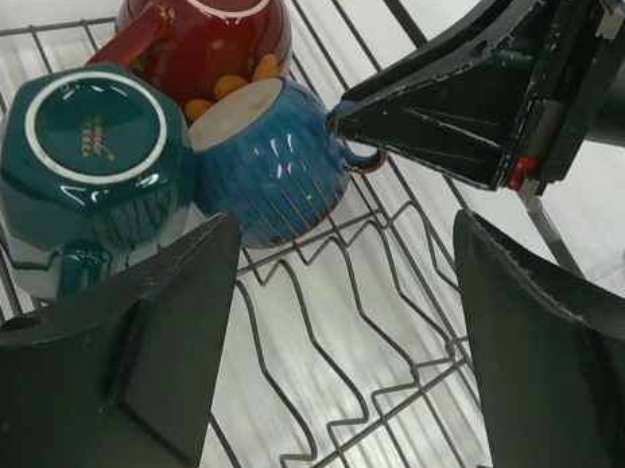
**Question:** Which is closer to the hand's fingertips, the dark-blue striped cup @ (272, 167) or the rack @ (348, 379)?
**Answer:** The dark-blue striped cup.

**Question:** How far ahead of your fingertips is the teal mug @ (89, 167), counting only the way the gripper faces? Report lengths in centimeters.
**Answer:** 3.8 cm.

**Question:** Check: the teal mug @ (89, 167) lies to the left of the end effector? Return a boolean.
**Answer:** True

